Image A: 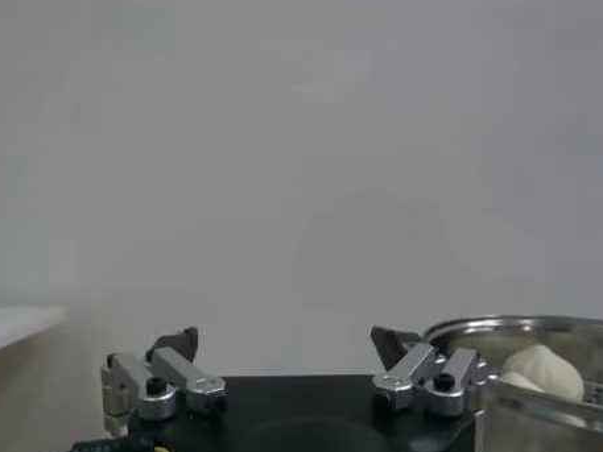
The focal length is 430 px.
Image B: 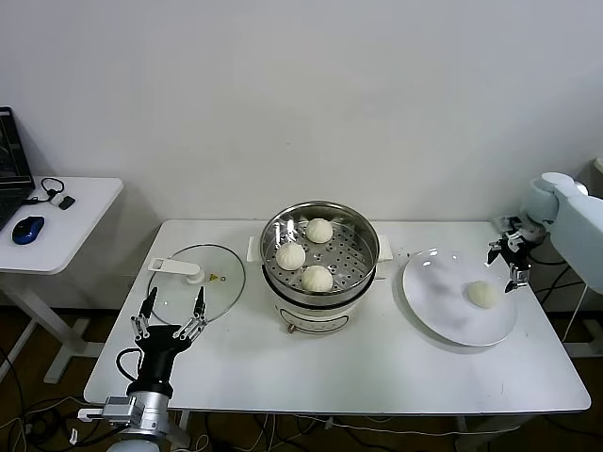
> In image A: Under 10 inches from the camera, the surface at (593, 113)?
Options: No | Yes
No
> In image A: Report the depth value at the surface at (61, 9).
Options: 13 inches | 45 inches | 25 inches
25 inches
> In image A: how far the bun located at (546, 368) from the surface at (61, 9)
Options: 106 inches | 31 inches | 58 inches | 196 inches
31 inches
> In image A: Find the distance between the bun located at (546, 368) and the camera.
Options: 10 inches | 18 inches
18 inches
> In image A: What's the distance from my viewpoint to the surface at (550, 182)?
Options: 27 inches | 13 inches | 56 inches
27 inches
